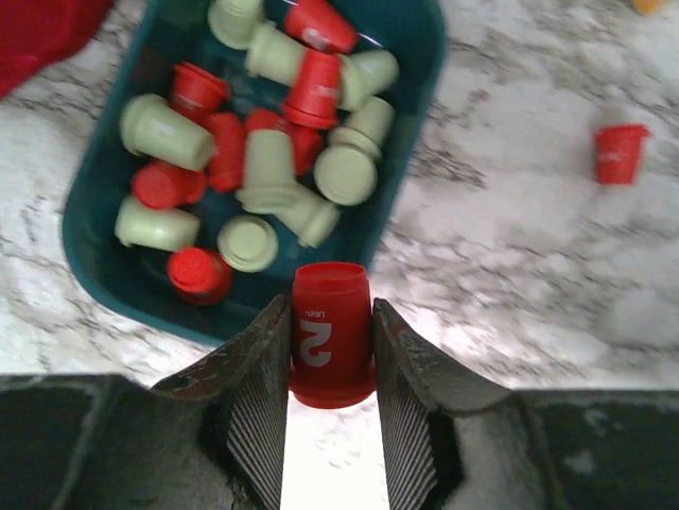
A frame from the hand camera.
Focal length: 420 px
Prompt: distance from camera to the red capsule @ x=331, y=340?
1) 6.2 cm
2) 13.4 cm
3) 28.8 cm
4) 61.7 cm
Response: 2

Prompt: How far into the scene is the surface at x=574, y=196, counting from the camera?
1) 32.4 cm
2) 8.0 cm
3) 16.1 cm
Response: 1

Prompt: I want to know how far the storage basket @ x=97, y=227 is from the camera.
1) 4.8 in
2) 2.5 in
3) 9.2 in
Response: 3

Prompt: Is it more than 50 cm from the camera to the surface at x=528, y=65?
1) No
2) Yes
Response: 1

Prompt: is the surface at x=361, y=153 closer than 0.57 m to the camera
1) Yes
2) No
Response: 1

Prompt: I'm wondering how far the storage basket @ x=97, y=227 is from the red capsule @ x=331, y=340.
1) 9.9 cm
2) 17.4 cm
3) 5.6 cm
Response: 2

